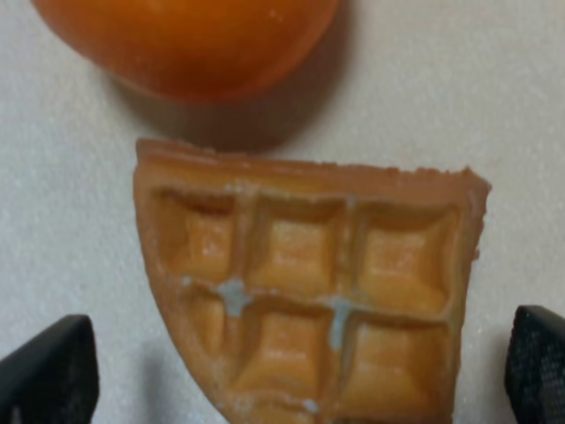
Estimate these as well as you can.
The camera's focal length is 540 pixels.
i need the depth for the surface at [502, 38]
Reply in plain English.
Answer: From where the picture was taken, the surface at [502, 38] is about 14.0 cm away.
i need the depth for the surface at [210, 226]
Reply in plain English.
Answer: From where the picture was taken, the surface at [210, 226] is about 11.6 cm away.
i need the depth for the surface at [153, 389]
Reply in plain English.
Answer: From where the picture was taken, the surface at [153, 389] is about 15.4 cm away.
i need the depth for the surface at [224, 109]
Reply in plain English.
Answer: From where the picture was taken, the surface at [224, 109] is about 14.8 cm away.
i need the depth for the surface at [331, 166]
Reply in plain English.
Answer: From where the picture was taken, the surface at [331, 166] is about 11.5 cm away.
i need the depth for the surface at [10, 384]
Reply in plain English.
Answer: From where the picture was taken, the surface at [10, 384] is about 8.9 cm away.
